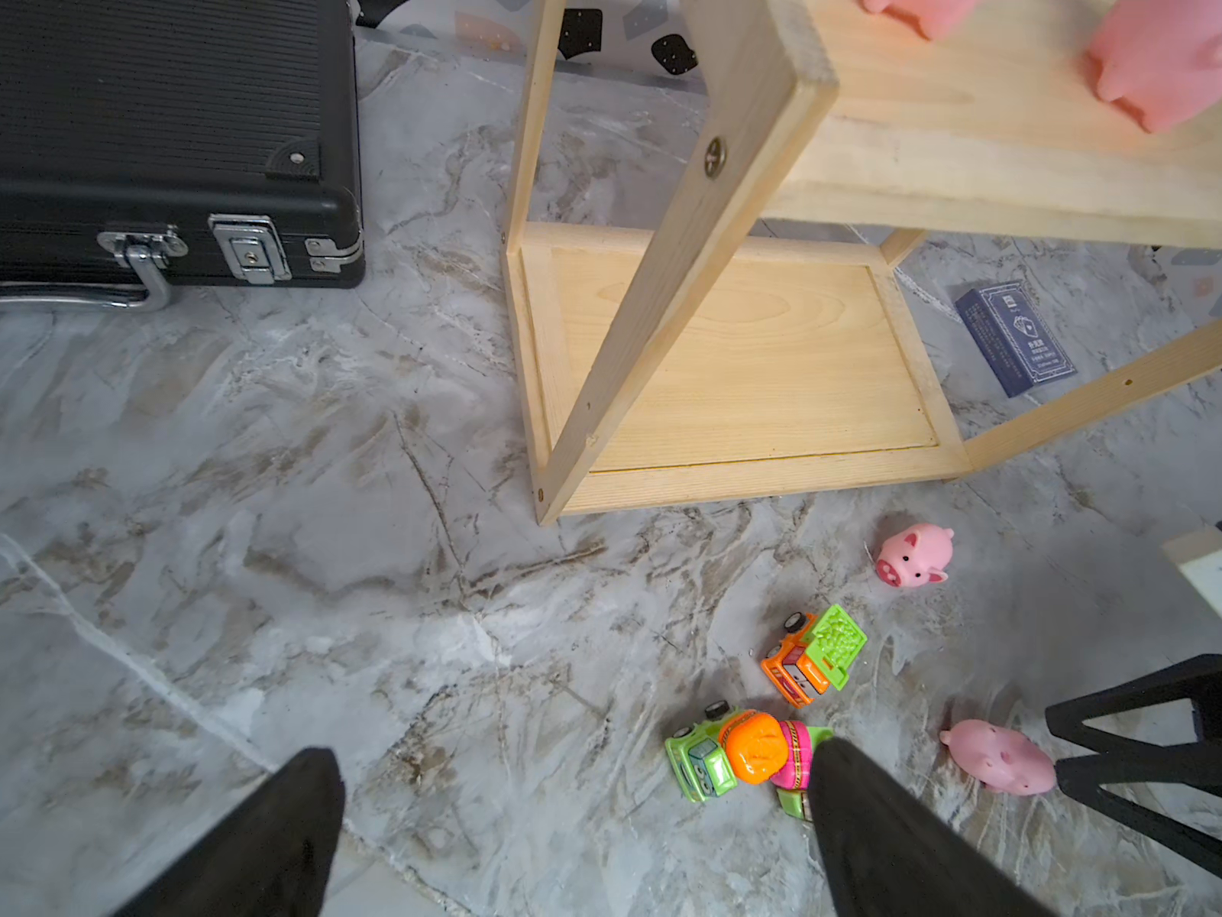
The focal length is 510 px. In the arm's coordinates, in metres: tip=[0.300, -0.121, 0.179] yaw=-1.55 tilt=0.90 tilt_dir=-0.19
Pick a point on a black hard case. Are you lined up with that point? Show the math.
Black hard case: pixel (50, 122)
Where the gripper would land, going straight down: (484, 735)
Error right in the picture ~ -0.215 m
Error up in the picture ~ 0.239 m
Picture right, in the arm's axes = (cos(yaw), sin(yaw)) = (cos(-1.55), sin(-1.55)) = (0.021, -1.000)
Picture up, in the arm's axes = (-sin(yaw), cos(yaw)) = (1.000, 0.021)
Move = error right * picture right + error up * picture up = -0.215 * (0.021, -1.000) + 0.239 * (1.000, 0.021) = (0.234, 0.220) m
Goal = tip + move = (0.300, -0.121) + (0.234, 0.220) = (0.534, 0.099) m
Distance to move = sqrt(0.234**2 + 0.220**2) = 0.321 m
Lined up (within 0.02 m)? 0.321 >= 0.02, so no
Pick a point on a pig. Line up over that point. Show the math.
Pig: pixel (916, 555)
Where the gripper would land, going straight down: (484, 735)
Error right in the picture ~ 0.250 m
Error up in the picture ~ 0.090 m
Picture right, in the arm's axes = (cos(yaw), sin(yaw)) = (cos(-1.55), sin(-1.55)) = (0.021, -1.000)
Picture up, in the arm's axes = (-sin(yaw), cos(yaw)) = (1.000, 0.021)
Move = error right * picture right + error up * picture up = 0.250 * (0.021, -1.000) + 0.090 * (1.000, 0.021) = (0.095, -0.248) m
Goal = tip + move = (0.300, -0.121) + (0.095, -0.248) = (0.395, -0.369) m
Distance to move = sqrt(0.095**2 + (-0.248)**2) = 0.266 m
Lined up to begin with (within 0.02 m)? 0.266 >= 0.02, so no
